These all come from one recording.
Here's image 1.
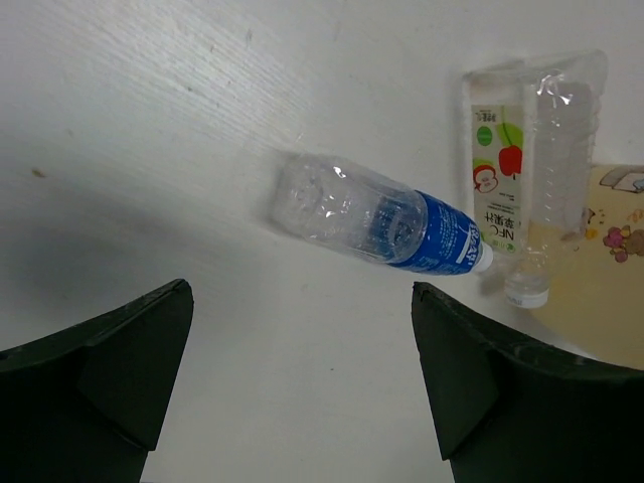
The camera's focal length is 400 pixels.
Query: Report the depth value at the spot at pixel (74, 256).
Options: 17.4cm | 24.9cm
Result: 24.9cm
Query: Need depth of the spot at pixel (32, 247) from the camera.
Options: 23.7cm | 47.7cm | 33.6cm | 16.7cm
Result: 23.7cm
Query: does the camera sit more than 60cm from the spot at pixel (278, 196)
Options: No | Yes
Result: No
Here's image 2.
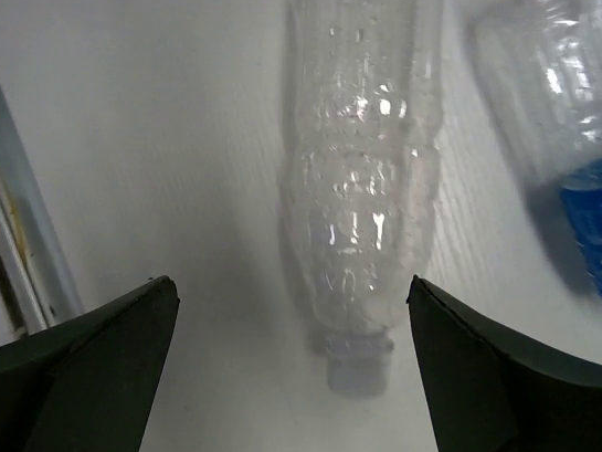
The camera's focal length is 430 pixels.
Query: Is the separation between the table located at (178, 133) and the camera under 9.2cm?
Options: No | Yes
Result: No
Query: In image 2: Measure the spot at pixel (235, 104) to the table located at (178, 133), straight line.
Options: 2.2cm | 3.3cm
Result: 3.3cm
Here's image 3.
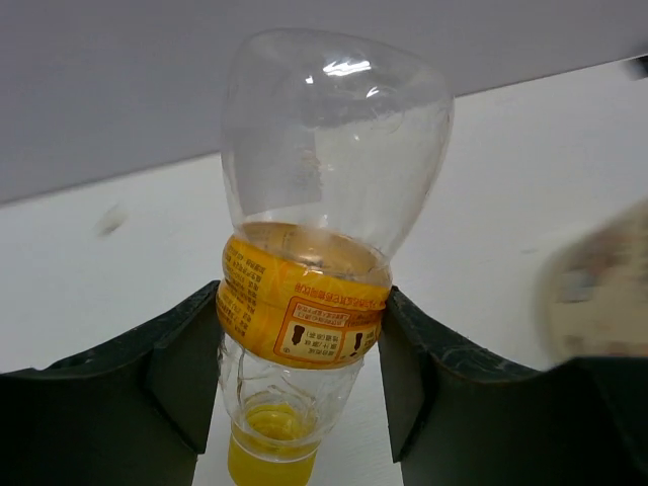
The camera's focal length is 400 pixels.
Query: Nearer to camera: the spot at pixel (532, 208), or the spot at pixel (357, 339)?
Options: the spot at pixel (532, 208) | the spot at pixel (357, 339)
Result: the spot at pixel (357, 339)
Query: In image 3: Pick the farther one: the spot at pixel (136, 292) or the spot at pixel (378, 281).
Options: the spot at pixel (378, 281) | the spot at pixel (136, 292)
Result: the spot at pixel (136, 292)
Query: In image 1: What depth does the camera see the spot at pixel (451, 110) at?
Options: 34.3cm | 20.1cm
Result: 34.3cm
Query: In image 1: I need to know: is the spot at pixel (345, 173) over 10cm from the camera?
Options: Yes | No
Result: Yes
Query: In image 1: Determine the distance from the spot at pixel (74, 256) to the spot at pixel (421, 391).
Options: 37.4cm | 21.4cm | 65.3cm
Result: 37.4cm
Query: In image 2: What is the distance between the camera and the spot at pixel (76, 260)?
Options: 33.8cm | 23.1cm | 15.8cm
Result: 23.1cm
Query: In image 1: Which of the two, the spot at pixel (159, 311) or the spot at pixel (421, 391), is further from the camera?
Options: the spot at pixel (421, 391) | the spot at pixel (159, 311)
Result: the spot at pixel (421, 391)
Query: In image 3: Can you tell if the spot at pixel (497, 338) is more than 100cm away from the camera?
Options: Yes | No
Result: No
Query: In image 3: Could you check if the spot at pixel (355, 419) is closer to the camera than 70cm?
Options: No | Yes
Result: Yes
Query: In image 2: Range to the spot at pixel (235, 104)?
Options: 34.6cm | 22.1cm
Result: 22.1cm
